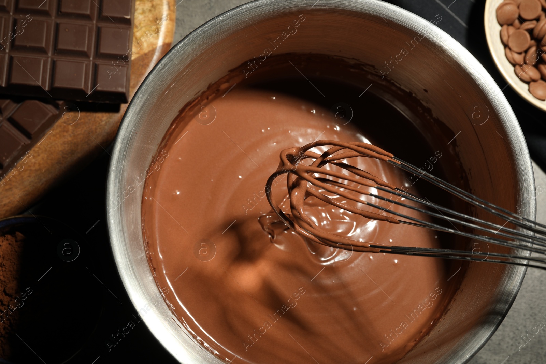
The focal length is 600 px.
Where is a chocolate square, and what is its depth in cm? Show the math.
Pixel: (33, 35)
Edge pixels: (13, 31), (50, 37)
Span in pixels = √((50 − 13)² + (37 − 31)²) = 37 px
Real span ≈ 1.9 cm
Depth = focal length × real span ÷ span in pixels = 600 × 1.9 ÷ 37 = 30.8 cm
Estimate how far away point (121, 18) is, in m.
0.303
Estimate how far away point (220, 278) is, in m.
0.268
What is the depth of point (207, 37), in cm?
23.5
